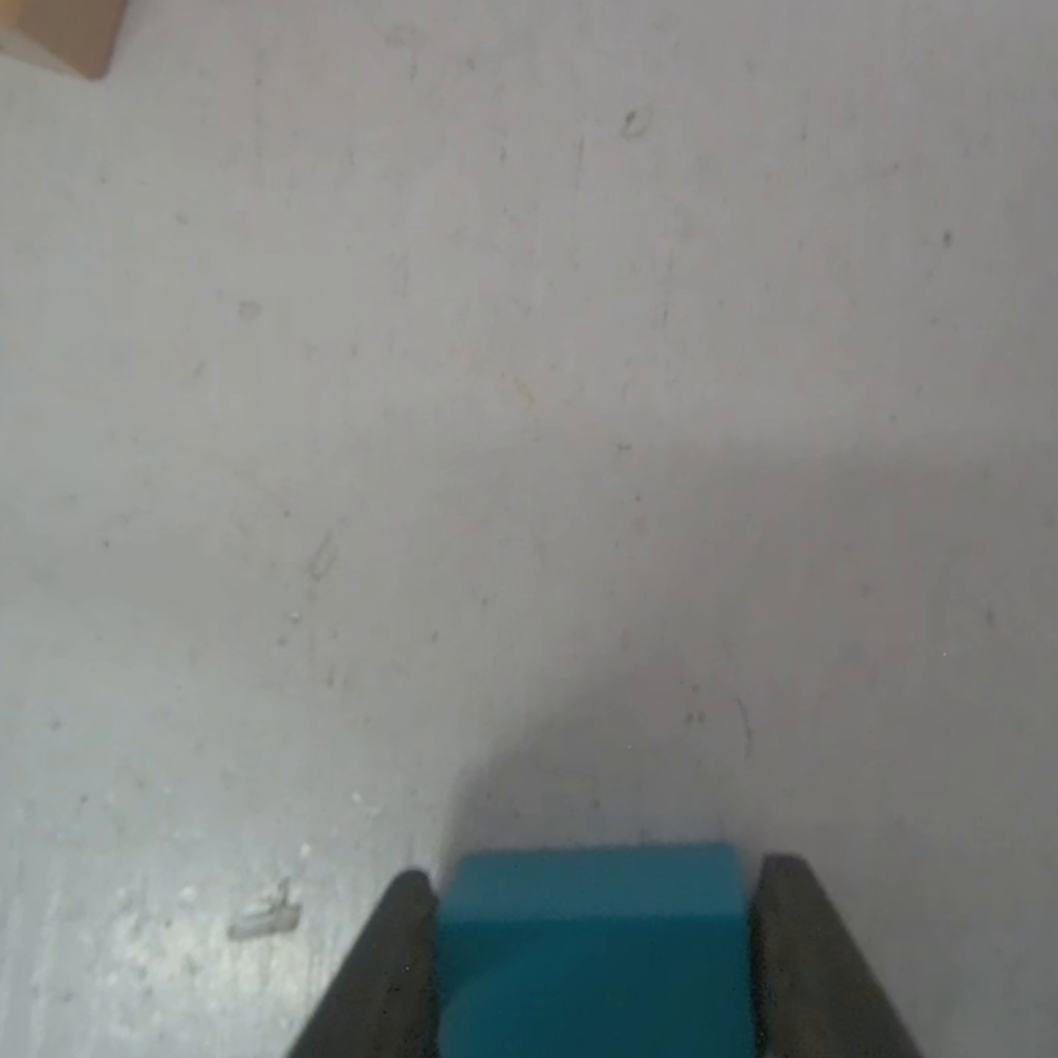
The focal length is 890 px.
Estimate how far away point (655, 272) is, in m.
0.104
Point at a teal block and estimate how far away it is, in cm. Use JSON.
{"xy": [589, 947], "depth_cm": 7.9}
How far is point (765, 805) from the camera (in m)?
0.100
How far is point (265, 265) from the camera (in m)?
0.108
